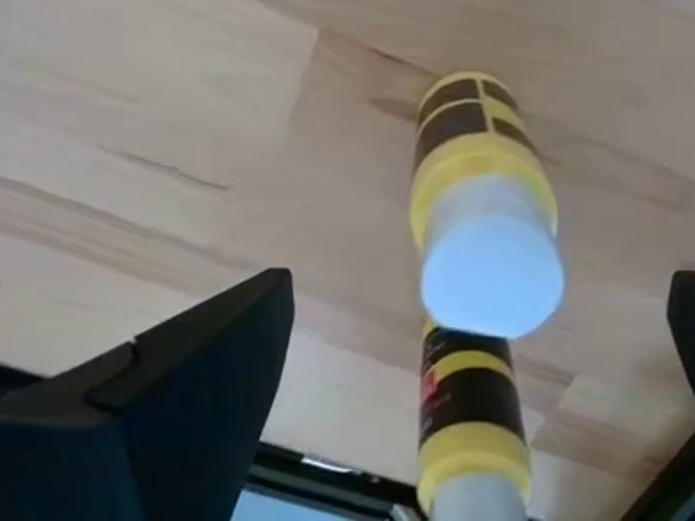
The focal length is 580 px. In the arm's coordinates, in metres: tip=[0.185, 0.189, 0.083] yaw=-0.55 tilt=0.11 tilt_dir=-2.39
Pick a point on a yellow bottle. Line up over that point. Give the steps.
Yellow bottle: at (486, 210)
Where the gripper would land: (488, 294)
Offset right in the image ≈ 0.000 m
Offset up in the image ≈ 0.015 m
Image right, in the arm's axes = (cos(yaw), sin(yaw)) = (cos(-0.55), sin(-0.55)) = (0.853, -0.523)
Image up, in the arm's axes = (-sin(yaw), cos(yaw)) = (0.523, 0.853)
Move = offset right × image right + offset up × image up = 0.000 × (0.853, -0.523) + 0.015 × (0.523, 0.853) = (0.008, 0.013) m
Target = tip + move = (0.185, 0.189) + (0.008, 0.013) = (0.193, 0.202) m
Length of the move = √(0.008² + 0.013²) = 0.015 m
Lined up already (within 0.02 m)? 0.015 < 0.02, so yes
